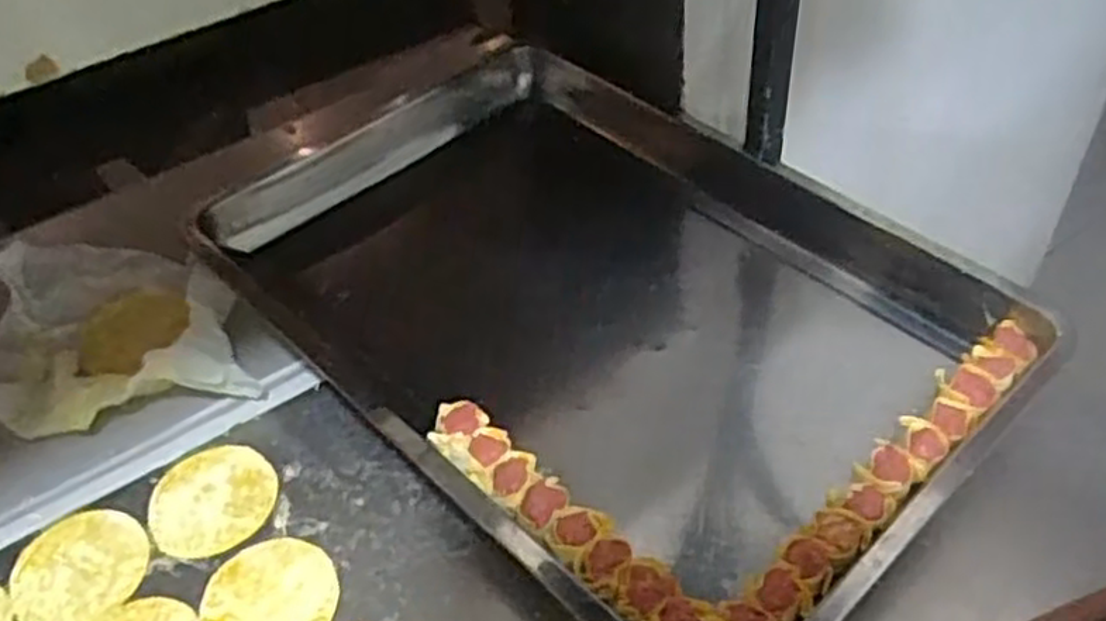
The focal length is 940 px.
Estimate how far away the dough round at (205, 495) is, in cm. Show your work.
Opposite edges: (148, 502), (277, 502)
Actual span ≈ 8.7 cm
Apparent span = 277 - 148 = 129 px
Depth = focal length × actual span / apparent span = 940 × 8.7 / 129 = 63.4 cm
